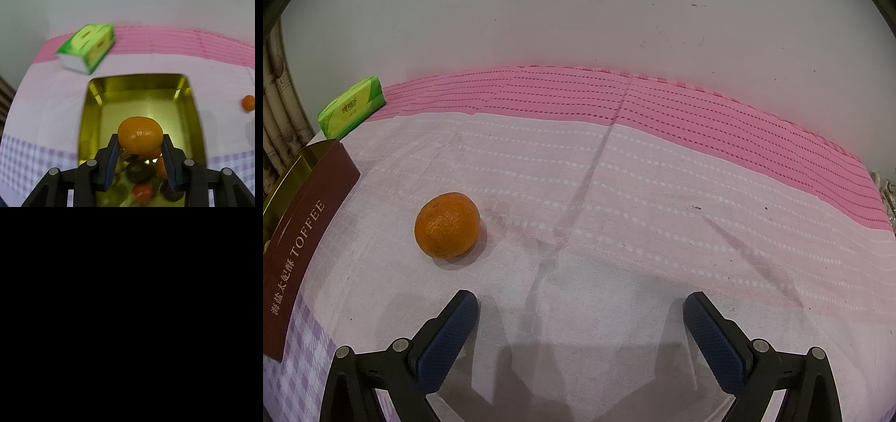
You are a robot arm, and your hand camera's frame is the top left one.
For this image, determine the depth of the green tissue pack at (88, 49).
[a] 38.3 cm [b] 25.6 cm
b
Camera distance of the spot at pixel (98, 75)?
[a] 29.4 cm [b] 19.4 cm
a
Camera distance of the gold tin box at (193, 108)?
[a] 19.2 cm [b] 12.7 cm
a
